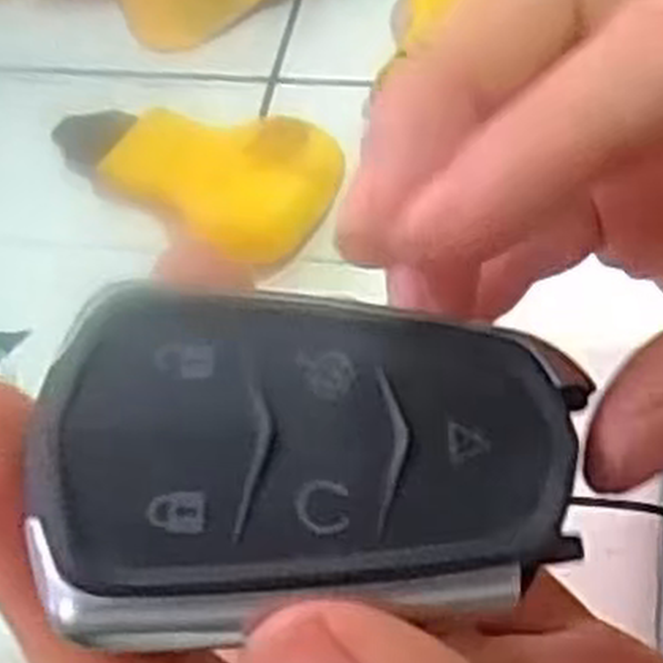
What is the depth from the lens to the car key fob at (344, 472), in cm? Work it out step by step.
Edges: (27, 465), (573, 493)
Actual size across the view ≈ 5.9 cm
Size in pixels = sqrt((573 - 27)^2 + (493 - 465)^2) = 547 px
Focal length ≈ 1140 px
Depth = focal length * actual size / size in pixels = 1140 * 5.9 / 547 = 12.3 cm
